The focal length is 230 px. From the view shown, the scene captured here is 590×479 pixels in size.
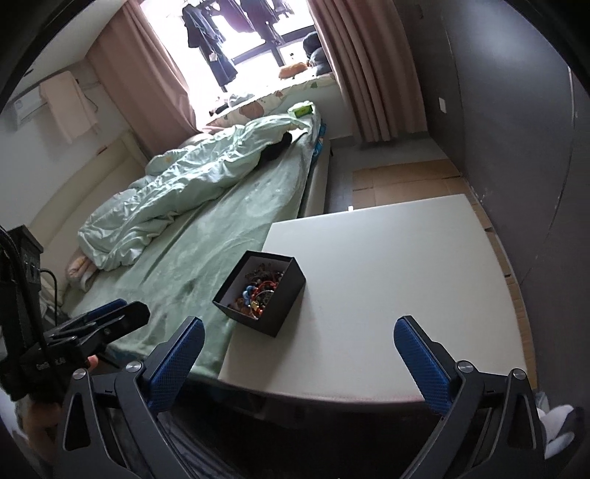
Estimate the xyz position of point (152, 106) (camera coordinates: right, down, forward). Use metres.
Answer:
(-1.333, -1.351, 1.431)

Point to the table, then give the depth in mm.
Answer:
(387, 258), 343 mm

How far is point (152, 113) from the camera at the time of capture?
4.876 ft

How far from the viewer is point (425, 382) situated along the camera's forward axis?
2.81 inches

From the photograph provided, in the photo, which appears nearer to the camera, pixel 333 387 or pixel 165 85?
pixel 333 387

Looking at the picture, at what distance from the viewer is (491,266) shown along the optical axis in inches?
9.64

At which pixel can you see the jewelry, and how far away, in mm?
(258, 291), 351 mm

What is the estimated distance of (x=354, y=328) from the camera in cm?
28.8

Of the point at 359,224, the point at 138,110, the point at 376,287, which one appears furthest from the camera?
the point at 138,110

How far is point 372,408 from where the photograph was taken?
21.6 cm

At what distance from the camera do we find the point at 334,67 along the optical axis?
3.636ft

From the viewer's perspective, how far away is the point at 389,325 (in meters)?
0.270

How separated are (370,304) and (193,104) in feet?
6.753

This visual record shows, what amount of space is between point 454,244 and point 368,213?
0.181 m

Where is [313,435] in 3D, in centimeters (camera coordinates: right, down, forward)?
(4.1, 48.8, 46.6)

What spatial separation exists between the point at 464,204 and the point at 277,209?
17.71 inches

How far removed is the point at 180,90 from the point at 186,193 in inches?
53.94

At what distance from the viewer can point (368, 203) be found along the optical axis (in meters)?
1.123

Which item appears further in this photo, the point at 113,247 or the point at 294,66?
the point at 294,66
